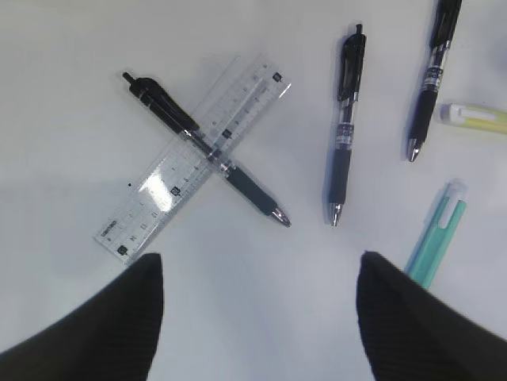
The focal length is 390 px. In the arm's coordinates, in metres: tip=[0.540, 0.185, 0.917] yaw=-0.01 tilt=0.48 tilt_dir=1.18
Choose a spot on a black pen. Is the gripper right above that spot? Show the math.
Black pen: pixel (245, 184)
Going straight down, the gripper lands at: (218, 239)
Error right in the picture ~ 0.018 m
Error up in the picture ~ 0.037 m
Picture right, in the arm's axes = (cos(yaw), sin(yaw)) = (cos(-0.01), sin(-0.01)) = (1.000, -0.010)
Picture up, in the arm's axes = (-sin(yaw), cos(yaw)) = (0.010, 1.000)
Move = error right * picture right + error up * picture up = 0.018 * (1.000, -0.010) + 0.037 * (0.010, 1.000) = (0.018, 0.037) m
New position = tip + move = (0.540, 0.185) + (0.018, 0.037) = (0.558, 0.222) m
Length of the move = sqrt(0.018**2 + 0.037**2) = 0.041 m
Lined up (within 0.02 m)? 0.041 >= 0.02, so no
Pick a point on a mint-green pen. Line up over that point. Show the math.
Mint-green pen: pixel (438, 237)
Going straight down, the gripper lands at: (218, 239)
Error right in the picture ~ 0.157 m
Error up in the picture ~ 0.001 m
Picture right, in the arm's axes = (cos(yaw), sin(yaw)) = (cos(-0.01), sin(-0.01)) = (1.000, -0.010)
Picture up, in the arm's axes = (-sin(yaw), cos(yaw)) = (0.010, 1.000)
Move = error right * picture right + error up * picture up = 0.157 * (1.000, -0.010) + 0.001 * (0.010, 1.000) = (0.157, -0.001) m
New position = tip + move = (0.540, 0.185) + (0.157, -0.001) = (0.697, 0.184) m
Length of the move = sqrt(0.157**2 + (-0.001)**2) = 0.157 m
Lined up before moving (within 0.02 m)? 0.157 >= 0.02, so no
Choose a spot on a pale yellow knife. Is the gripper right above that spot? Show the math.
Pale yellow knife: pixel (474, 117)
Going straight down, the gripper lands at: (218, 239)
Error right in the picture ~ 0.189 m
Error up in the picture ~ 0.089 m
Picture right, in the arm's axes = (cos(yaw), sin(yaw)) = (cos(-0.01), sin(-0.01)) = (1.000, -0.010)
Picture up, in the arm's axes = (-sin(yaw), cos(yaw)) = (0.010, 1.000)
Move = error right * picture right + error up * picture up = 0.189 * (1.000, -0.010) + 0.089 * (0.010, 1.000) = (0.190, 0.087) m
New position = tip + move = (0.540, 0.185) + (0.190, 0.087) = (0.730, 0.272) m
Length of the move = sqrt(0.190**2 + 0.087**2) = 0.209 m
Lined up (within 0.02 m)? 0.209 >= 0.02, so no
